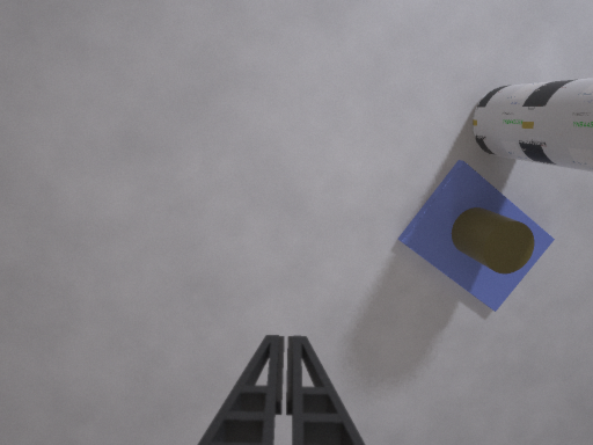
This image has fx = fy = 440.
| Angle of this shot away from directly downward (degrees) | 17 |
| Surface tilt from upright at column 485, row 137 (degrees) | 0 |
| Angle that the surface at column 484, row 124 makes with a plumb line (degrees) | 0 |
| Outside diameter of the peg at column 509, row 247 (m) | 0.039 |
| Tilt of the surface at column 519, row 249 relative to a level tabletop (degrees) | 0 |
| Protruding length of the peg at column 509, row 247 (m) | 0.045 |
